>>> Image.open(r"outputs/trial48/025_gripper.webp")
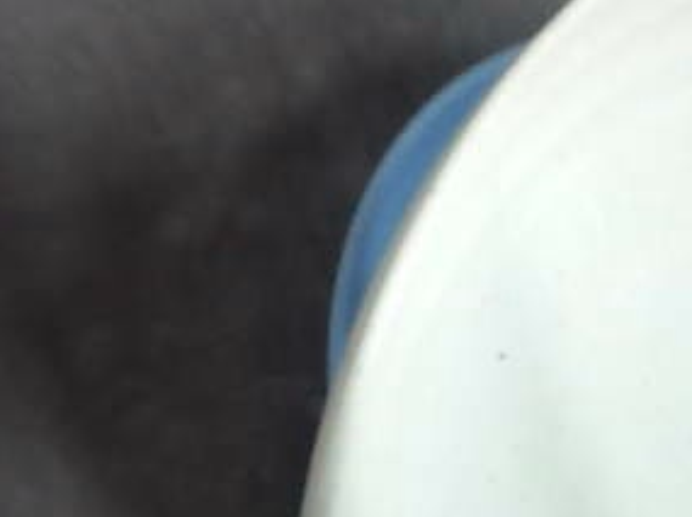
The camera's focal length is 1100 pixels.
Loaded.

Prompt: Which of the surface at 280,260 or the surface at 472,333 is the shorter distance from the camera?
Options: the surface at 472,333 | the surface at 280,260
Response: the surface at 472,333

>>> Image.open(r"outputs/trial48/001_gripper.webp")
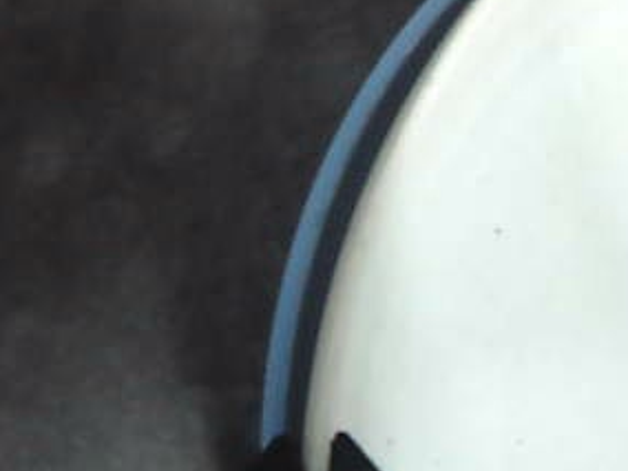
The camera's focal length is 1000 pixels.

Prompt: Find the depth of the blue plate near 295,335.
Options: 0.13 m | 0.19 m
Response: 0.13 m

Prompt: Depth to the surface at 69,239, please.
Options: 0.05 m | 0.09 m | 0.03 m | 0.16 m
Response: 0.16 m

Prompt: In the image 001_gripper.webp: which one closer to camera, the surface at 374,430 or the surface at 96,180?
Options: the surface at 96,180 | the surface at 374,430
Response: the surface at 374,430

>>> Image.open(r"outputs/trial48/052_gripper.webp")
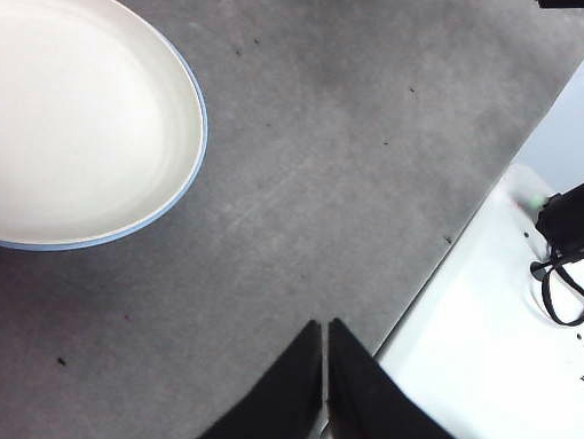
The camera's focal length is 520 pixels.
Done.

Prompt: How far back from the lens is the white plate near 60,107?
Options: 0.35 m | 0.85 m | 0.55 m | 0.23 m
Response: 0.35 m

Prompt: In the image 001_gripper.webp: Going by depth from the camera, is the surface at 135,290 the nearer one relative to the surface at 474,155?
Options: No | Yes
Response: No

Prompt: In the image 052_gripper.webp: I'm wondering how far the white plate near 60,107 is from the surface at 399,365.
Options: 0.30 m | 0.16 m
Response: 0.30 m

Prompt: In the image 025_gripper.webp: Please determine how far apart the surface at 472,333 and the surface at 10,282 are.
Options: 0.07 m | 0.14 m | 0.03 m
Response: 0.14 m

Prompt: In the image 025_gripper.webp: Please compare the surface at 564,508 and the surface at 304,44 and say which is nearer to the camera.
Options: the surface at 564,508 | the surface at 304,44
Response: the surface at 564,508

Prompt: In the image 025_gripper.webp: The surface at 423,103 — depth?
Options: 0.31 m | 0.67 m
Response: 0.31 m

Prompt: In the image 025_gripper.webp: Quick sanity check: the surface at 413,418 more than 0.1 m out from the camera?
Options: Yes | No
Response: Yes

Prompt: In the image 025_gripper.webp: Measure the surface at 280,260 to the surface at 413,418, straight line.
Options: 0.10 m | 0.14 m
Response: 0.14 m

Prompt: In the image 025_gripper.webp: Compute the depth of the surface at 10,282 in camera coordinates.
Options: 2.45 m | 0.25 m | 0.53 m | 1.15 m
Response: 0.25 m

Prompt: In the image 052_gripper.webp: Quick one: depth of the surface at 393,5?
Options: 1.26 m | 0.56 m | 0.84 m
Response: 0.56 m

